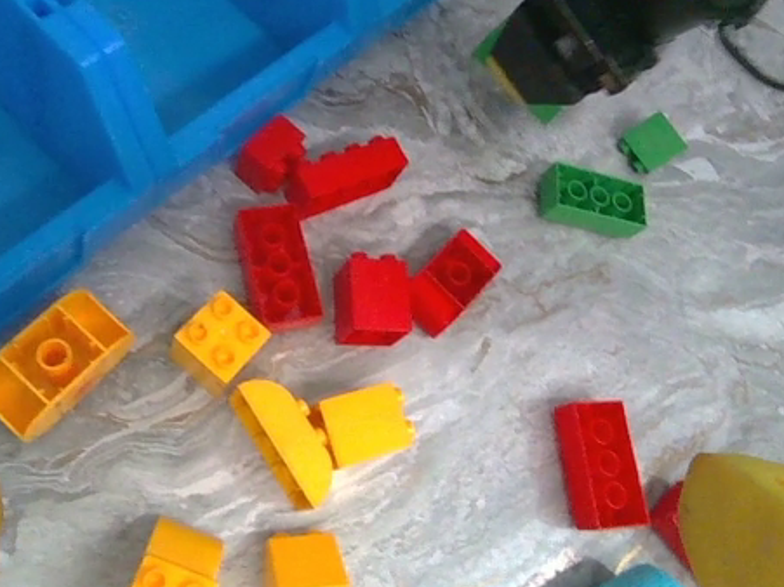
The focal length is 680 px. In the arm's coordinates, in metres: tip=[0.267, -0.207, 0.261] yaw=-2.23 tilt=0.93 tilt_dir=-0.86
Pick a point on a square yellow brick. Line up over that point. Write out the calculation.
Square yellow brick: pixel (223, 337)
Spot straight below the gripper: (196, 544)
Error right in the image ≈ 0.003 m
Error up in the image ≈ 0.086 m
Image right, in the arm's axes = (cos(yaw), sin(yaw)) = (cos(-2.23), sin(-2.23)) = (-0.612, -0.790)
Image up, in the arm's axes = (-sin(yaw), cos(yaw)) = (0.790, -0.612)
Move = error right * image right + error up * image up = 0.003 * (-0.612, -0.790) + 0.086 * (0.790, -0.612) = (0.066, -0.055) m
Goal = tip + move = (0.267, -0.207) + (0.066, -0.055) = (0.333, -0.262) m
Length of the move = sqrt(0.066^2 + (-0.055)^2) = 0.086 m
Lined up to begin with (within 0.02 m)? 0.086 >= 0.02, so no
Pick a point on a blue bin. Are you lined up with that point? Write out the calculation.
Blue bin: pixel (26, 21)
Spot straight below the gripper: (196, 544)
Error right in the image ≈ -0.091 m
Error up in the image ≈ 0.185 m
Image right, in the arm's axes = (cos(yaw), sin(yaw)) = (cos(-2.23), sin(-2.23)) = (-0.612, -0.790)
Image up, in the arm's axes = (-sin(yaw), cos(yaw)) = (0.790, -0.612)
Move = error right * image right + error up * image up = -0.091 * (-0.612, -0.790) + 0.185 * (0.790, -0.612) = (0.202, -0.041) m
Goal = tip + move = (0.267, -0.207) + (0.202, -0.041) = (0.469, -0.248) m
Length of the move = sqrt(0.202^2 + (-0.041)^2) = 0.206 m
Lined up (within 0.02 m)? 0.206 >= 0.02, so no
